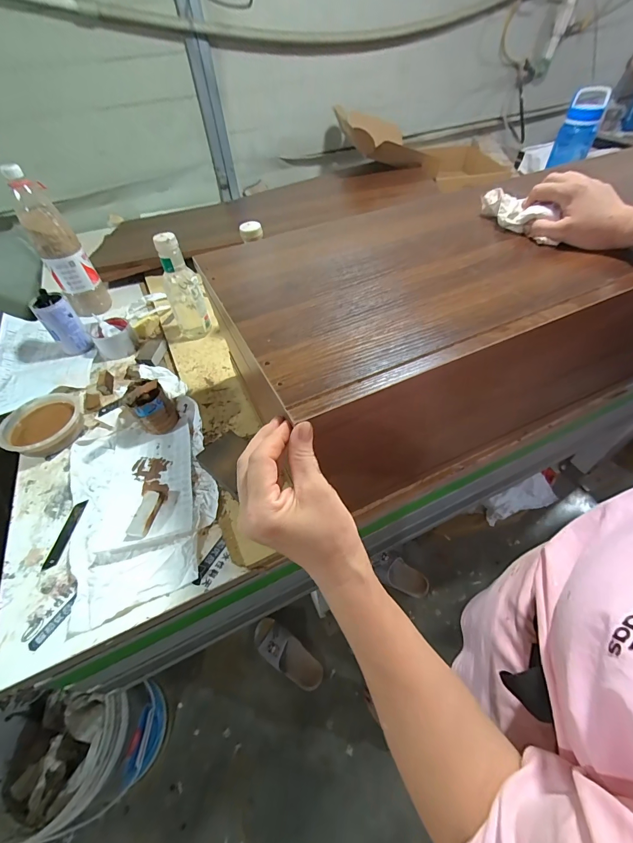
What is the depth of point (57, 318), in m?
0.716
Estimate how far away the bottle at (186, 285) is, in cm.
71.2
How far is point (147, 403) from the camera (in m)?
0.565
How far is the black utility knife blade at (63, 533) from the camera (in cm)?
49.9
